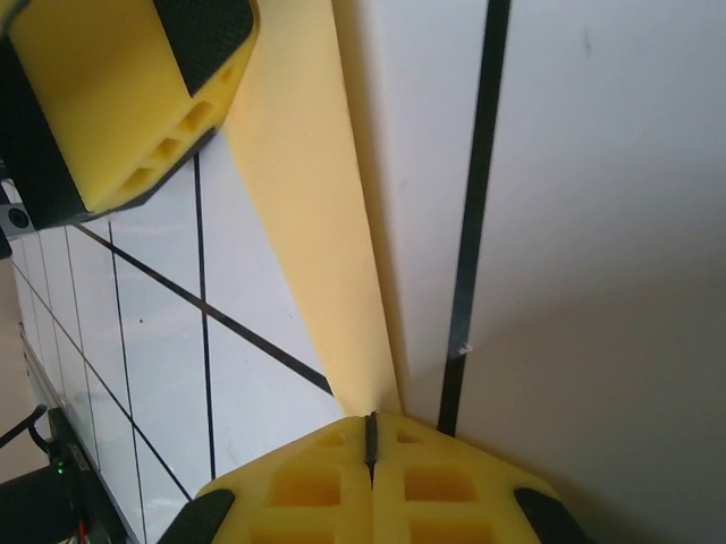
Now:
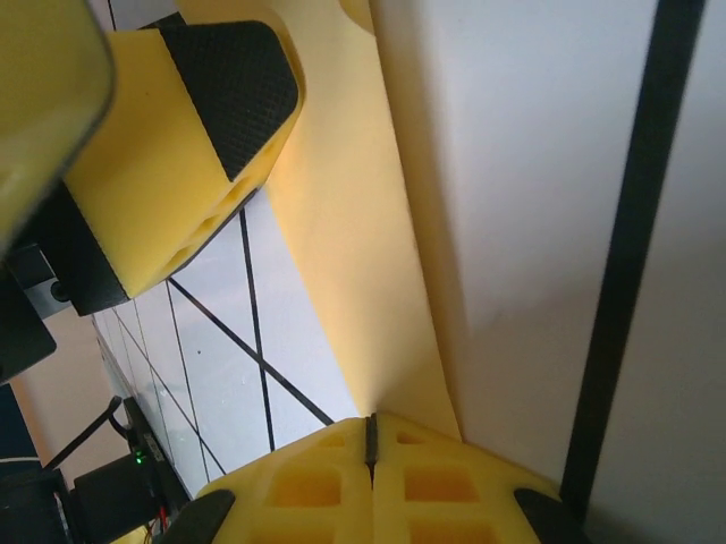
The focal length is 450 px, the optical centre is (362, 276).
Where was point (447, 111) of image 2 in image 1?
[368, 26]
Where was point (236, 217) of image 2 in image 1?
[190, 162]
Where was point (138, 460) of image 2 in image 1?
[60, 470]
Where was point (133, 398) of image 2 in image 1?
[60, 408]
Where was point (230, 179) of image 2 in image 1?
[191, 95]
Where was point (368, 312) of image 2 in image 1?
[302, 215]
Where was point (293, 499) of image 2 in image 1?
on the gripper
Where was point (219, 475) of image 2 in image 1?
[150, 460]
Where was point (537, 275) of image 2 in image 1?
[429, 142]
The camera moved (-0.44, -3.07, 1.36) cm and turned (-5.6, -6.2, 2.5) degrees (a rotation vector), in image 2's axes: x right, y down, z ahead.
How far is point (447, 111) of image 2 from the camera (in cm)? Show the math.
Match in image 1: (368, 26)
Lens distortion: small
With the camera's turn undone = (368, 26) rotated by (5.6, 6.2, -2.5) degrees = (406, -38)
Parallax in y = -38 - 111 = -149 px
Pixels from centre = -38 - 276 = -314 px
Depth = (focal length * move down - pixels from centre * move ahead) / parallax = (450 * (-3.07) - (-314) * 1.36) / (-149) = (-1381.5 - (-427.04)) / (-149) = -954.46 / (-149) = 6.4 cm
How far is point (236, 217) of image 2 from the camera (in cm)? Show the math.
Match in image 1: (190, 162)
Lens distortion: small
With the camera's turn undone = (190, 162) rotated by (5.6, 6.2, -2.5) degrees = (234, 125)
Parallax in y = 125 - 217 = -92 px
Pixels from centre = 125 - 276 = -151 px
Depth = (focal length * move down - pixels from centre * move ahead) / parallax = (450 * (-3.07) - (-151) * 1.36) / (-92) = (-1381.5 - (-205.36)) / (-92) = -1176.14 / (-92) = 12.8 cm
